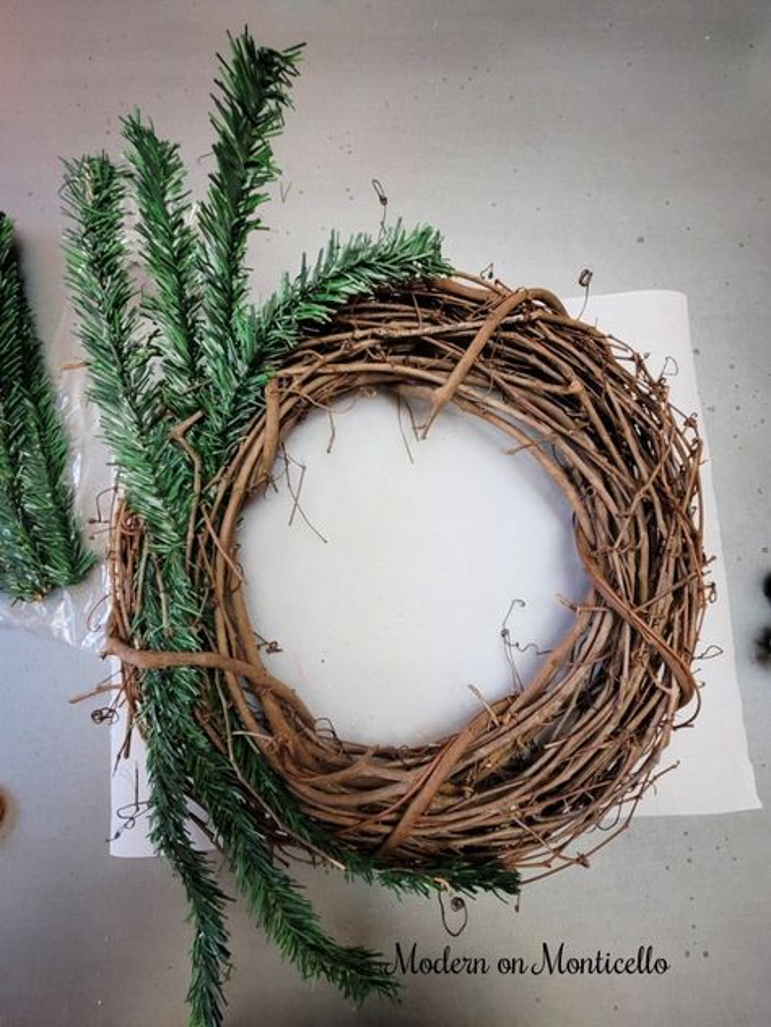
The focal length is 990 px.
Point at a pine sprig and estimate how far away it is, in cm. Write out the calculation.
Location: (238, 194)
Endpoints: (209, 411), (248, 31)
Apparent span = √((248 - 209)² + (411 - 31)²) = 382 px
Actual span ≈ 24.3 cm
Distance from the camera = focal length × actual span / apparent span = 990 × 24.3 / 382 = 63.0 cm
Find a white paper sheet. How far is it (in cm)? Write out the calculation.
Location: (453, 579)
Endpoints: (116, 725), (721, 564)
Apparent span = √((721 - 116)² + (725 - 564)²) = 626 px
Actual span ≈ 51.2 cm
Distance from the camera = focal length × actual span / apparent span = 990 × 51.2 / 626 = 81.0 cm
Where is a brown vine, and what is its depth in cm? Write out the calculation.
Location: (588, 671)
Endpoints: (412, 866), (539, 291)
Apparent span = √((539 - 412)² + (866 - 291)²) = 589 px
Actual span ≈ 43.7 cm
Distance from the camera = focal length × actual span / apparent span = 990 × 43.7 / 589 = 73.5 cm
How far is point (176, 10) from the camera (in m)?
0.903
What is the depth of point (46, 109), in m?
0.903
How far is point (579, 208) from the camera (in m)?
0.881
